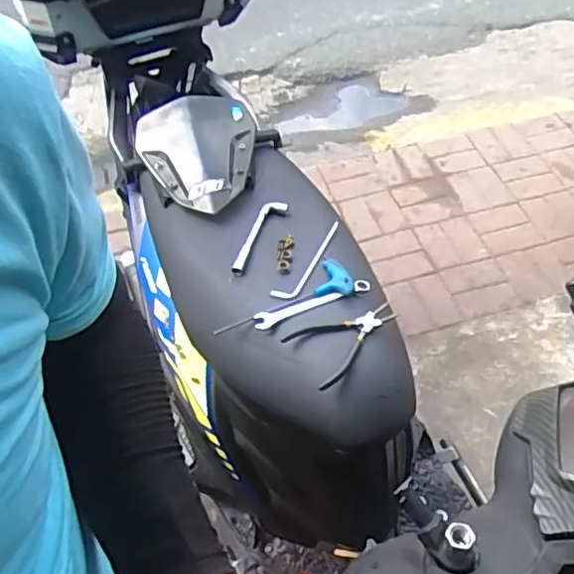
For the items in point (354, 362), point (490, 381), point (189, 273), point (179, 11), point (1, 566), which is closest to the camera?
point (1, 566)

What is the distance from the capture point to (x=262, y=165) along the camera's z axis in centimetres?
103.4

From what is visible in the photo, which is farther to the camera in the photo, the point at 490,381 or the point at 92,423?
the point at 490,381

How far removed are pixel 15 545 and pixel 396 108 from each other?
256.7 centimetres

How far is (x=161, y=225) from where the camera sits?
0.986 meters

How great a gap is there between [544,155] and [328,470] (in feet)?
5.936

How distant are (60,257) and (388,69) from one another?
258.7 cm

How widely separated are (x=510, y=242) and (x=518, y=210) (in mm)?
182

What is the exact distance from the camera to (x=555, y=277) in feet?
6.114

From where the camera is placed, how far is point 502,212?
209.8 cm

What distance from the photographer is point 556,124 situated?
239.9cm

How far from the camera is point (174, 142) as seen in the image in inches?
38.92

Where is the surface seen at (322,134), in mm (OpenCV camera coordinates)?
(149, -643, 2470)

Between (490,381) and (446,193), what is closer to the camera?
(490,381)

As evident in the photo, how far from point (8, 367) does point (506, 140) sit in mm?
2405

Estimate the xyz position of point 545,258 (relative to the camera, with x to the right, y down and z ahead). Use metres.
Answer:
(0.862, -0.094, 1.942)

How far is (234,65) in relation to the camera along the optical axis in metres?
2.720

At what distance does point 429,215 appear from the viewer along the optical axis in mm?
2089

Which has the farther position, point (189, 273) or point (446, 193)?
point (446, 193)

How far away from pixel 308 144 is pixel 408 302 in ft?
2.782

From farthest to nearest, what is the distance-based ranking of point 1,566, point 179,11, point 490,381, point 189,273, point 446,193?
point 446,193
point 490,381
point 179,11
point 189,273
point 1,566

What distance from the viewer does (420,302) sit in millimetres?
1839

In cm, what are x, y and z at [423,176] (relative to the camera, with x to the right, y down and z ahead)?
(51.9, -42.1, 222.3)
